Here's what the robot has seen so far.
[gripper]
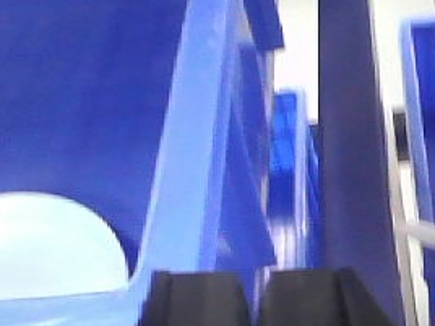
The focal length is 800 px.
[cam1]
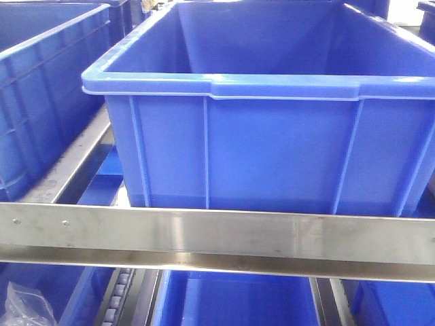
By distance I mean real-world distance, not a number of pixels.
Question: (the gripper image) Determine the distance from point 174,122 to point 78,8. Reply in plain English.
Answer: The estimated distance from point 78,8 to point 174,122 is 0.439 m.

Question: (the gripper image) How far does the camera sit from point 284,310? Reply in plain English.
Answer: Point 284,310 lies at roughly 0.105 m from the camera.

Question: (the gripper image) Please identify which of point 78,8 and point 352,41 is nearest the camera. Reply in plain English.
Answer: Of point 78,8 and point 352,41, the camera is closer to point 352,41.

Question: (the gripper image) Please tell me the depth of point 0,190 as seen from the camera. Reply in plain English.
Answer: Looking through the camera, point 0,190 is about 0.548 m away.

